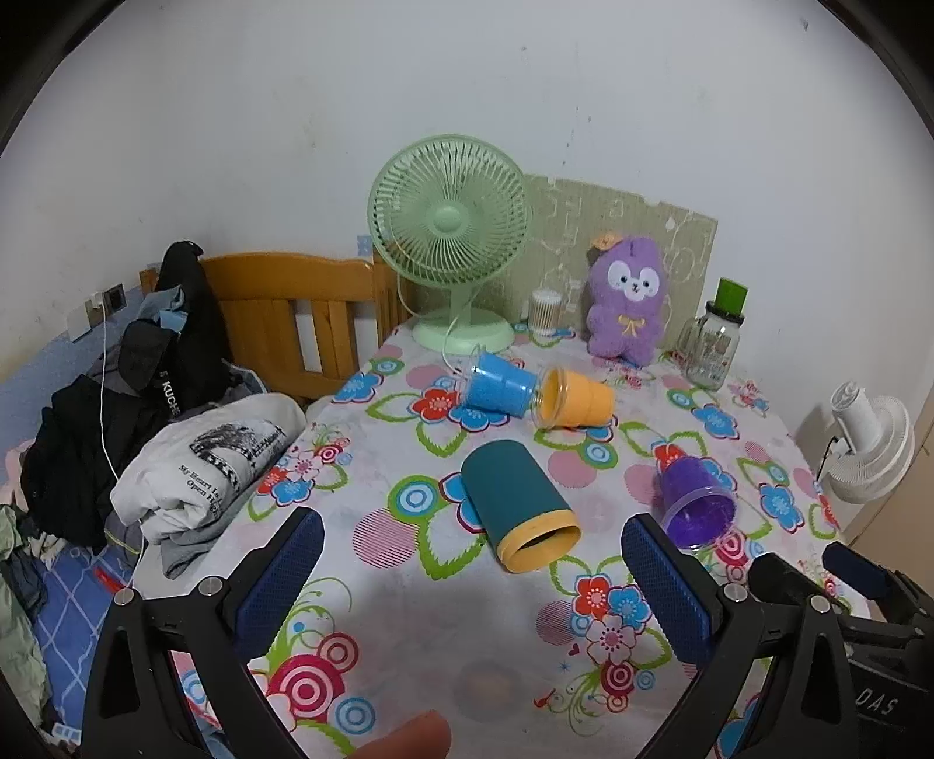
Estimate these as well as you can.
Operator: Can I get the width of the blue cup at pixel x=494, y=386? Use m.
Robot: 0.081 metres
Operator: Which one's nearer, the blue cup at pixel x=494, y=386 or the purple plush toy?
Robot: the blue cup
Operator: closer to camera: the orange cup at pixel x=569, y=399 or the green cap?
Robot: the orange cup
